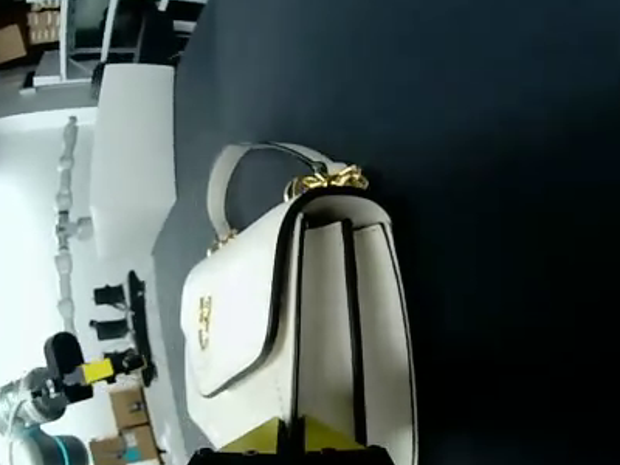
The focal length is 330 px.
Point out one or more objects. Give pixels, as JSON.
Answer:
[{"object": "bag", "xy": [303, 312]}]

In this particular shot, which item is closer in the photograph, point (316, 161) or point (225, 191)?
point (316, 161)

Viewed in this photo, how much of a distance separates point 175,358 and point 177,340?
0.063m

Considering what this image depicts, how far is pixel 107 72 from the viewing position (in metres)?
0.485

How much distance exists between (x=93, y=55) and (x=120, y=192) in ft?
11.865

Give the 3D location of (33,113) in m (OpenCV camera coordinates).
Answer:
(-2.649, -1.360, 2.253)

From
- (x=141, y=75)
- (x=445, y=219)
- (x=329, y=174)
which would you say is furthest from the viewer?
(x=141, y=75)

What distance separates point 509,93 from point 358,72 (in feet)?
0.282

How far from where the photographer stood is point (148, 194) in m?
0.483

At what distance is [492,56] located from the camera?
0.100 m

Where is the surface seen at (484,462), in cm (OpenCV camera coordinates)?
(7.4, 8.7, 9.4)

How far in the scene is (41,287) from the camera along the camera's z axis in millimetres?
1957

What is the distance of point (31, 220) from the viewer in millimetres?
2067

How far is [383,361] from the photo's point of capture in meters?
0.127

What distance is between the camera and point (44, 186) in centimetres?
220.8

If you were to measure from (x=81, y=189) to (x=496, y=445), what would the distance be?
132.27 inches

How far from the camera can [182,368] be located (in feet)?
1.748

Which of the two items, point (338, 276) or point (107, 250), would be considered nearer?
point (338, 276)
